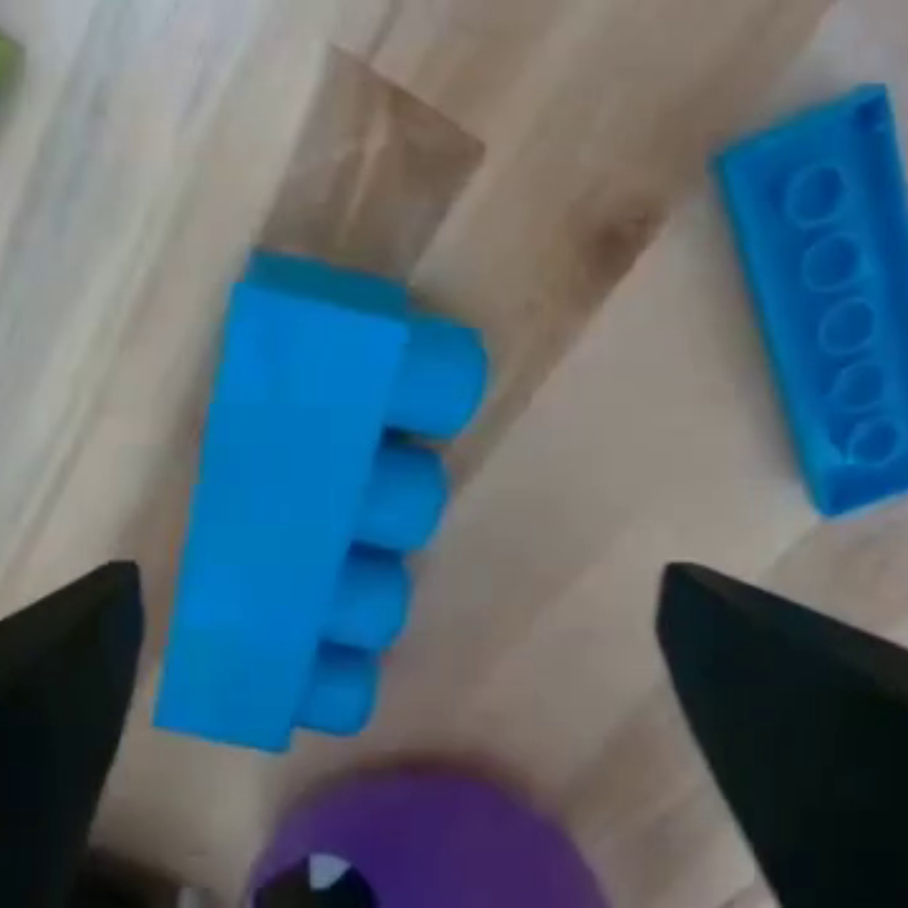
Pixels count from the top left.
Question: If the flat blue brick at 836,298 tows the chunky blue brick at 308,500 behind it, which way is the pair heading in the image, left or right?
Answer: right

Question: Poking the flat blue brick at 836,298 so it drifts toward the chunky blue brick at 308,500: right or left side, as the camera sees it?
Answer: right

